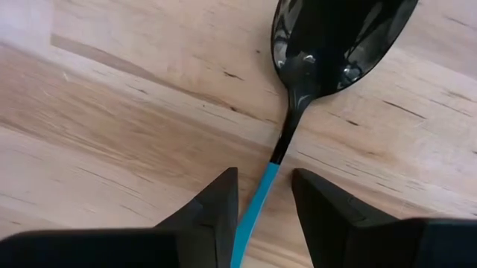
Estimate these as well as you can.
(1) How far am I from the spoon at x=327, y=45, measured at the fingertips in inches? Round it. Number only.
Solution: 2
